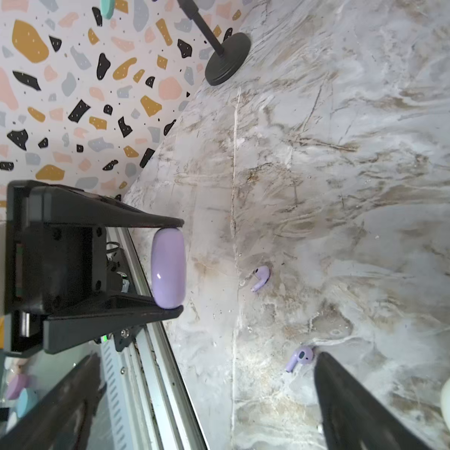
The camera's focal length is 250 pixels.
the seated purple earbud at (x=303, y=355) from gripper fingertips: 6.8in
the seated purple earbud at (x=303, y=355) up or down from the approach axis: down
